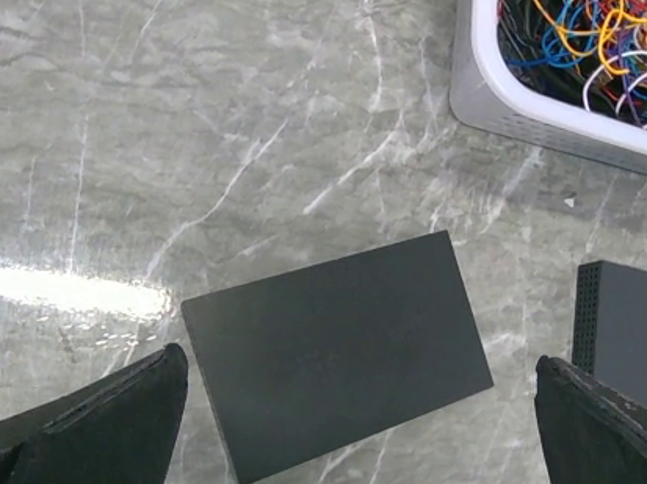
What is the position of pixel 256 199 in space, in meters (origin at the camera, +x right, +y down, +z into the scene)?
(-0.038, -0.024, 0.364)

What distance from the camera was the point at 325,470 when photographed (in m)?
0.343

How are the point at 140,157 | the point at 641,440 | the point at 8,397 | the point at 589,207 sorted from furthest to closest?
the point at 589,207
the point at 140,157
the point at 8,397
the point at 641,440

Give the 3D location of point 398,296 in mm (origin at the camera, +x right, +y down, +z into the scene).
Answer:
(43, 32, 349)

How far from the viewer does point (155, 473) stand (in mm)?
131

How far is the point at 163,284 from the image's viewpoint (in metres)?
0.340

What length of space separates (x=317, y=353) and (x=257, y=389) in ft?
0.121

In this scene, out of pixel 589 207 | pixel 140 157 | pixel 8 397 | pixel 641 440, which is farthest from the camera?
pixel 589 207

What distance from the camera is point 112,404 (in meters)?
0.111

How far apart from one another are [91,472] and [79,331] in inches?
9.30

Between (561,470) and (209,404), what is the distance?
0.799ft

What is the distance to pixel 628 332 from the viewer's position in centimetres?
39.1

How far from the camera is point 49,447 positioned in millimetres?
91

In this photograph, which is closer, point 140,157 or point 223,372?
point 223,372

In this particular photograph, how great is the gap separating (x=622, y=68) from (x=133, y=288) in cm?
29.9

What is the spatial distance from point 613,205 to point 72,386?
376mm

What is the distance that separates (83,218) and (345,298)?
144 mm

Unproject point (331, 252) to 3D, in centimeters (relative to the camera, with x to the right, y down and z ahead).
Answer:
(0.5, 0.7, 37.0)

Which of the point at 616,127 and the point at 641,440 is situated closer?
the point at 641,440

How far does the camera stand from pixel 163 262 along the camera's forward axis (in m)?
0.342

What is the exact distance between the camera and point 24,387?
311 millimetres

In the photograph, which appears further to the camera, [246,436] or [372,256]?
[372,256]

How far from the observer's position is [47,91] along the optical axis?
0.343 m
